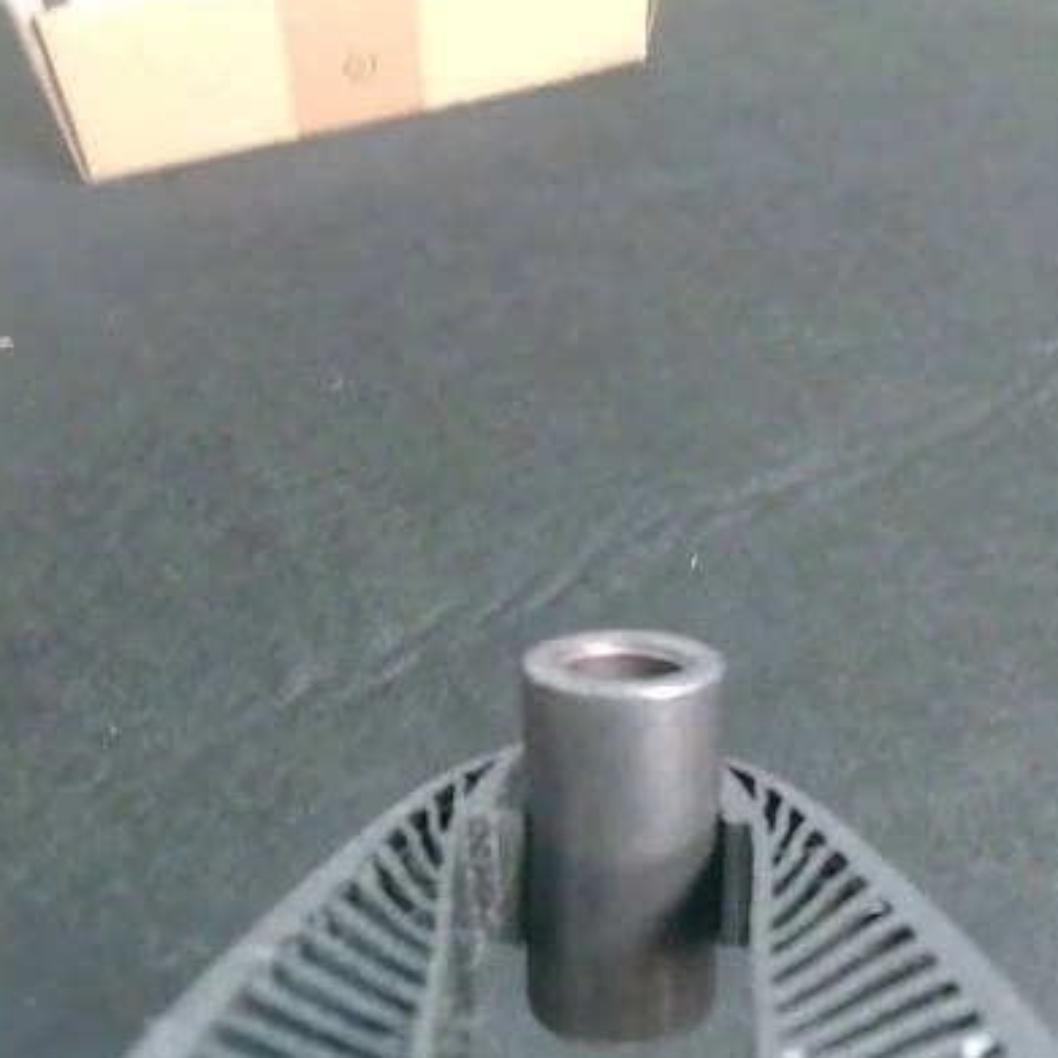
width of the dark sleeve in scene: 0.8 inches
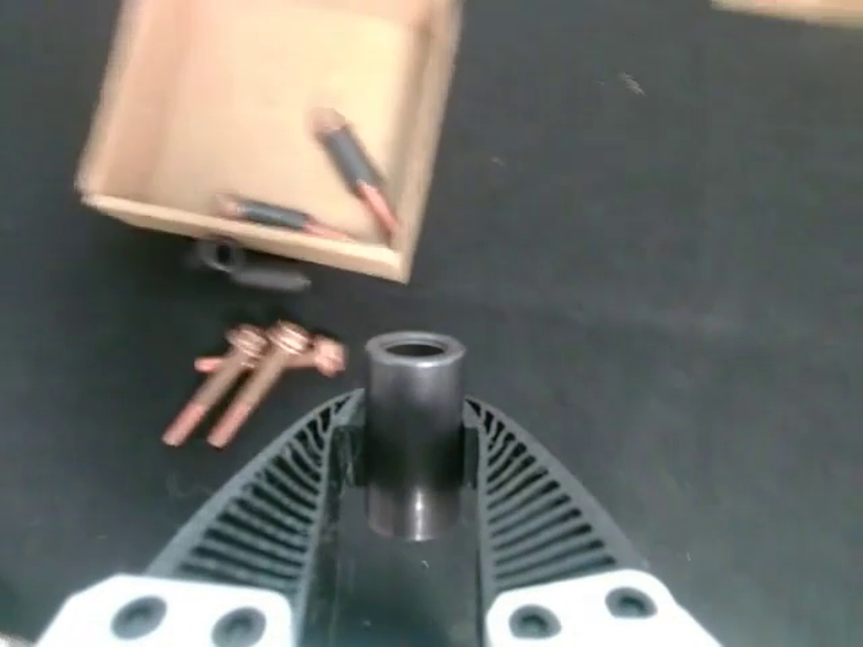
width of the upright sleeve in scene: 0.8 inches
